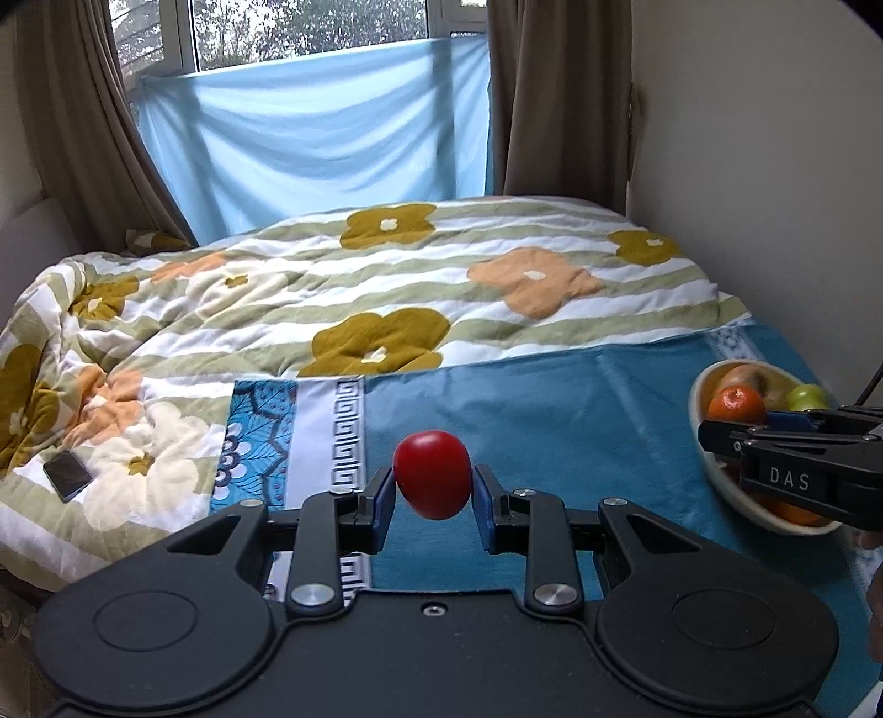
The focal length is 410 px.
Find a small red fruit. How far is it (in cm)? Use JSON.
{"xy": [430, 462], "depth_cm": 14.2}
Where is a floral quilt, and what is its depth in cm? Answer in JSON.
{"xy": [124, 357], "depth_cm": 76.2}
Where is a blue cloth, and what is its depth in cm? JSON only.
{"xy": [265, 143], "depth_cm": 122.9}
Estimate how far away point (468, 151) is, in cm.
141.4
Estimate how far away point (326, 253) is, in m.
1.03
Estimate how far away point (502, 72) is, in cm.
111.9
